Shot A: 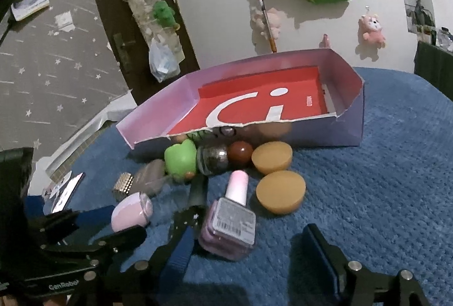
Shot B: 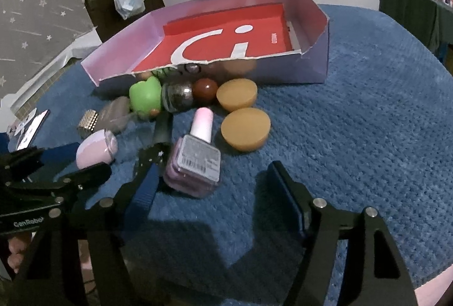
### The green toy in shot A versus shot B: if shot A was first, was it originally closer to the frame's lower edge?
Yes

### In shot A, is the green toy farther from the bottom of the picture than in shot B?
No

